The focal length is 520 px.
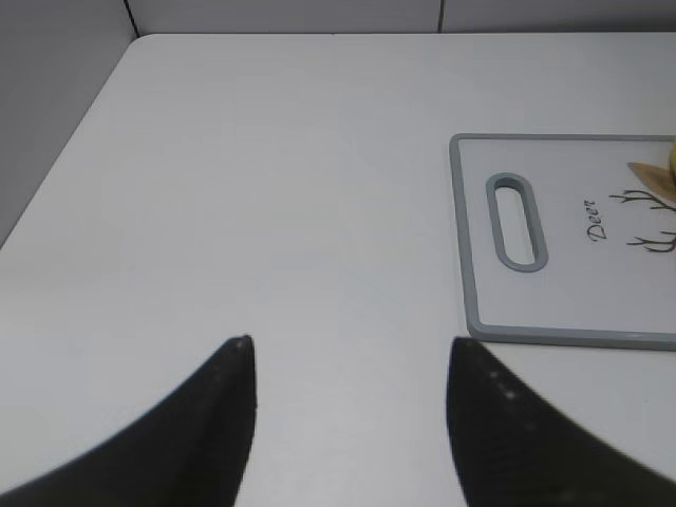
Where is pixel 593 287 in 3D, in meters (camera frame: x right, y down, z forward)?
(0.191, 0.038, 0.395)

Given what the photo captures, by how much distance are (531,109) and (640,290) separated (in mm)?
236

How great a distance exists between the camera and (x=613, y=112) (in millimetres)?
540

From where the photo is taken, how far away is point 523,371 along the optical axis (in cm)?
36.2

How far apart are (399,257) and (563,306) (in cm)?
12.9

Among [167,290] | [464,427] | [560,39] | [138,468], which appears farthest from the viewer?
[560,39]

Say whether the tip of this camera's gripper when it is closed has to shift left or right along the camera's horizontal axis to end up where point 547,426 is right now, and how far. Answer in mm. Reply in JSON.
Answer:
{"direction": "right", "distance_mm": 29}

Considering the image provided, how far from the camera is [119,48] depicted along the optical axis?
0.648 m

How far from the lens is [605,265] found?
408 millimetres

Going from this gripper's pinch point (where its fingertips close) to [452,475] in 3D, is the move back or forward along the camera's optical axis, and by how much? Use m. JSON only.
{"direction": "forward", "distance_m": 0.199}

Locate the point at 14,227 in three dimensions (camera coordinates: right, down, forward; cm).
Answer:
(-29.6, -0.9, 47.4)

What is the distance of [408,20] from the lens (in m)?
0.655

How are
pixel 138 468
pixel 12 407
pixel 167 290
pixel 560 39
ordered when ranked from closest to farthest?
pixel 138 468 → pixel 12 407 → pixel 167 290 → pixel 560 39

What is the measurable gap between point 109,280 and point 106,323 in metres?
0.042

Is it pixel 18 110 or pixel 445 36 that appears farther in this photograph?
pixel 445 36

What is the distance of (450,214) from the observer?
0.458 meters

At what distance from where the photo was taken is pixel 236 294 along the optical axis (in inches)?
16.27

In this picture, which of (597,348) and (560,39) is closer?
(597,348)

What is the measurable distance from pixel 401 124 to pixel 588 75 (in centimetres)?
22.5

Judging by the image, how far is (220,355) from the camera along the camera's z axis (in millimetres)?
106

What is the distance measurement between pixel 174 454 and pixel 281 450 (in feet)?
0.924

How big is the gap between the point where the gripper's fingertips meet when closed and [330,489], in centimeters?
23.2

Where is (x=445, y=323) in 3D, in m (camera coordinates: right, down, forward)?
(0.078, 0.064, 0.388)

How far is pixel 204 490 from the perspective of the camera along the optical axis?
84 millimetres

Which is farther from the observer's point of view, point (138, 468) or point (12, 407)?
point (12, 407)

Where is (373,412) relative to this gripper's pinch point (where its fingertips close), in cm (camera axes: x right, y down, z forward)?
(1.9, 8.4, 22.7)

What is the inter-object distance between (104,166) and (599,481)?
53.7 cm
